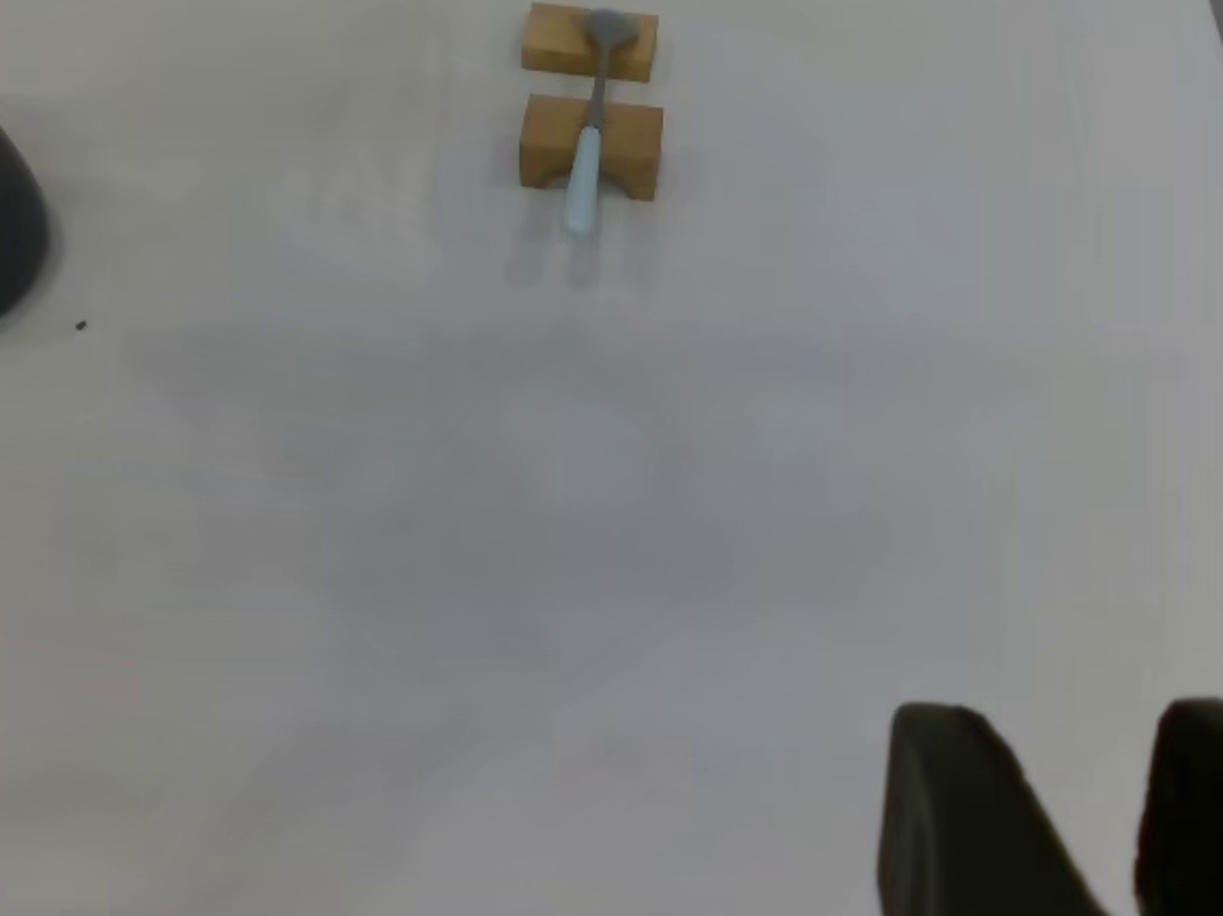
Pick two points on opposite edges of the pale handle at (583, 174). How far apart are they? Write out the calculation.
Real size ≈ 5.0 cm
Edges: (578, 237), (588, 128)
Apparent size = √((588 − 578)² + (237 − 128)²) = 109 px
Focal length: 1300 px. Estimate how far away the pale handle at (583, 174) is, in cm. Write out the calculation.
Distance = focal length × real size / apparent size = 1300 × 5.0 / 109 = 59.6 cm
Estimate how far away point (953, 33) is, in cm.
63.9
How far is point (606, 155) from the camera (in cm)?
57.2
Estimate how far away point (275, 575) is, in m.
0.499
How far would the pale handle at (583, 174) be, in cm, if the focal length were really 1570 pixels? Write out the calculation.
Distance = focal length × real size / apparent size = 1570 × 5.0 / 109 = 72.0 cm
